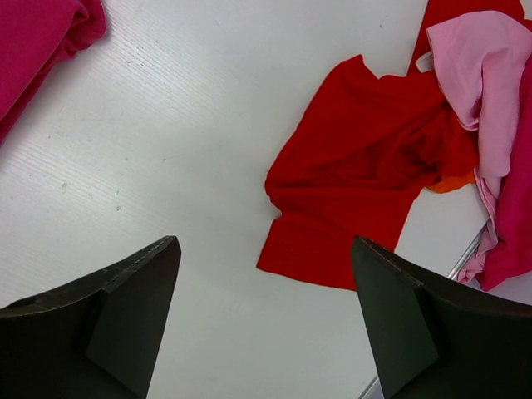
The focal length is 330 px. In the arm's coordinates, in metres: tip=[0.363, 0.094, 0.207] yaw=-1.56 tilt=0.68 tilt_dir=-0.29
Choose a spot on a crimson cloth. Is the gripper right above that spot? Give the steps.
Crimson cloth: pixel (374, 140)
Spot straight below the gripper: (222, 178)
Error right in the image ~ 0.150 m
Error up in the image ~ 0.037 m
Image right, in the arm's axes = (cos(yaw), sin(yaw)) = (cos(-1.56), sin(-1.56)) = (0.011, -1.000)
Image up, in the arm's axes = (-sin(yaw), cos(yaw)) = (1.000, 0.011)
Move = error right * image right + error up * image up = 0.150 * (0.011, -1.000) + 0.037 * (1.000, 0.011) = (0.039, -0.150) m
Goal = tip + move = (0.363, 0.094) + (0.039, -0.150) = (0.402, -0.056) m
Length of the move = sqrt(0.039**2 + (-0.150)**2) = 0.155 m
Lined up (within 0.02 m)? 0.155 >= 0.02, so no
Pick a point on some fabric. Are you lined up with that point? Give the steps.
Fabric: pixel (43, 32)
Spot straight below the gripper: (222, 178)
Error right in the image ~ -0.146 m
Error up in the image ~ 0.133 m
Image right, in the arm's axes = (cos(yaw), sin(yaw)) = (cos(-1.56), sin(-1.56)) = (0.011, -1.000)
Image up, in the arm's axes = (-sin(yaw), cos(yaw)) = (1.000, 0.011)
Move = error right * image right + error up * image up = -0.146 * (0.011, -1.000) + 0.133 * (1.000, 0.011) = (0.131, 0.147) m
Goal = tip + move = (0.363, 0.094) + (0.131, 0.147) = (0.494, 0.241) m
Length of the move = sqrt(0.131**2 + 0.147**2) = 0.197 m
Lined up (within 0.02 m)? 0.197 >= 0.02, so no
